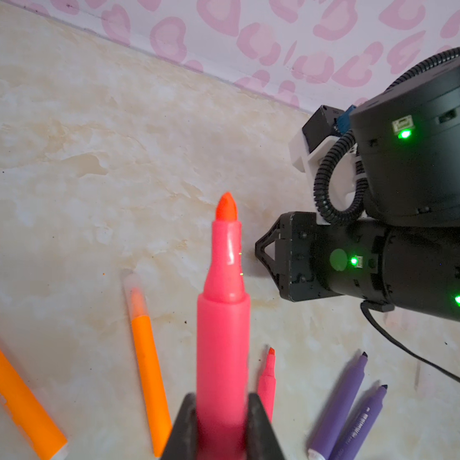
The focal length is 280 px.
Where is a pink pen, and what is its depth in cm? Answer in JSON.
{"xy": [223, 301], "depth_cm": 7.2}
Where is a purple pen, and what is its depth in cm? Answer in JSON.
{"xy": [343, 398], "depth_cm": 26.6}
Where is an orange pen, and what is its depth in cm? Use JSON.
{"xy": [11, 391], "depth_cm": 17.7}
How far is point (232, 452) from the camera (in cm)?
7.0
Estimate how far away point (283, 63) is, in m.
0.48
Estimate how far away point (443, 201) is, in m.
0.13
